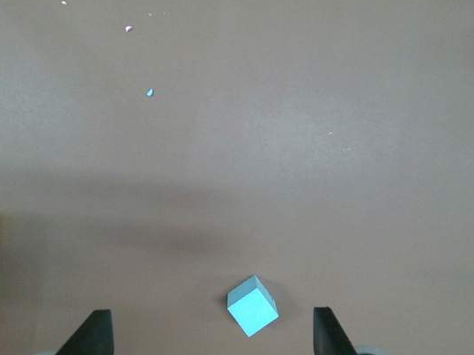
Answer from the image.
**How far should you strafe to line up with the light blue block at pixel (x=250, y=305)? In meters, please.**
0.036 meters right

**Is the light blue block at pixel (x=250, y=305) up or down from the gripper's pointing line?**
down

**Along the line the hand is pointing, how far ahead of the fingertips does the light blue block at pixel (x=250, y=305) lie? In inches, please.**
~13.6 inches

